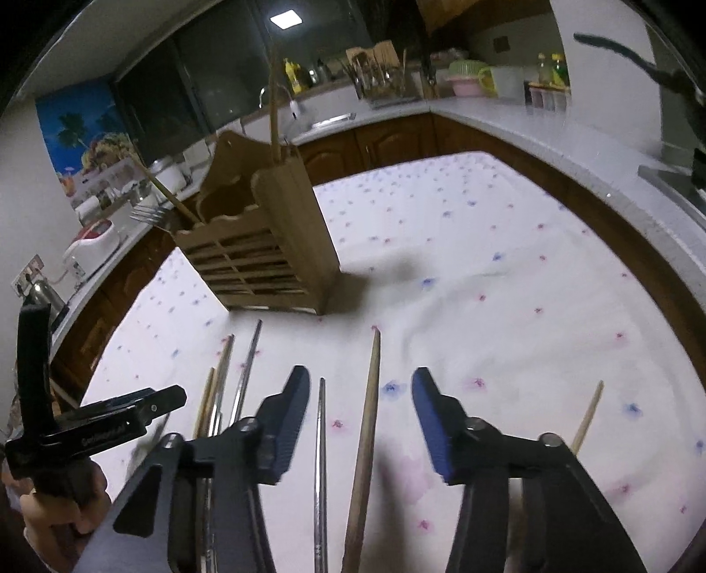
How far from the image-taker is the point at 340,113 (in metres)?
1.361

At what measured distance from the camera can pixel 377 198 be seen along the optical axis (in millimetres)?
399

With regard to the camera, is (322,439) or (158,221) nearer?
(322,439)

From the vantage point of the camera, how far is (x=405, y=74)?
110.4cm

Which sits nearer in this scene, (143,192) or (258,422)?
(258,422)

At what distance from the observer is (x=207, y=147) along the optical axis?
1.463 meters

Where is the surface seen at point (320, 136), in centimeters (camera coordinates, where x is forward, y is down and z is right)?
(103.8, -73.9, -17.1)

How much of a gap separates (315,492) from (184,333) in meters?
0.267

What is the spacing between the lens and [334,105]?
4.356ft

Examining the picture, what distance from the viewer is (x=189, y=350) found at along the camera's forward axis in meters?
0.271

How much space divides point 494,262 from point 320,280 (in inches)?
6.39

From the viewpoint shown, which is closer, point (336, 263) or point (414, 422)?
point (414, 422)

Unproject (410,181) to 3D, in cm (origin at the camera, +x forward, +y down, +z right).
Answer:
(41.9, -20.3, 8.6)

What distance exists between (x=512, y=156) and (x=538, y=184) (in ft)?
0.349

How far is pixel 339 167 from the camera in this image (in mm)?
1147

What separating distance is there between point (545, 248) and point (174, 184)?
196.9cm

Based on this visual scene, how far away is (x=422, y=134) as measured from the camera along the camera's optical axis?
1.022 m
